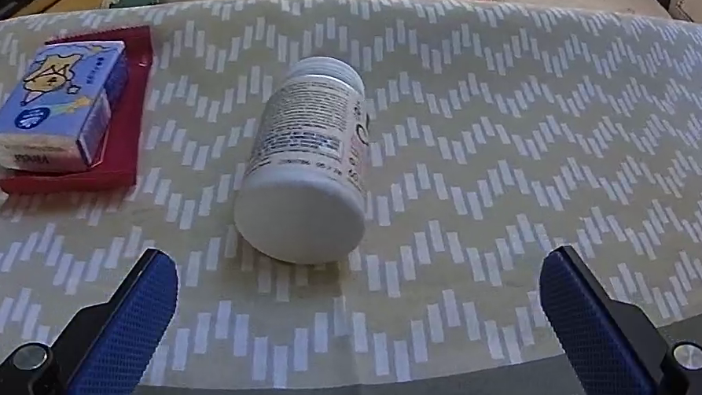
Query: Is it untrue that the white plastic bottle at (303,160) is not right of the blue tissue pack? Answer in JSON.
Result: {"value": "yes"}
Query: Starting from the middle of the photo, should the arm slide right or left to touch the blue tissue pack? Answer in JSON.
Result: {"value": "left"}
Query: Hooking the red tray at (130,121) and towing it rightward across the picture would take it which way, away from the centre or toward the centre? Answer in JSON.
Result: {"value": "toward the centre"}
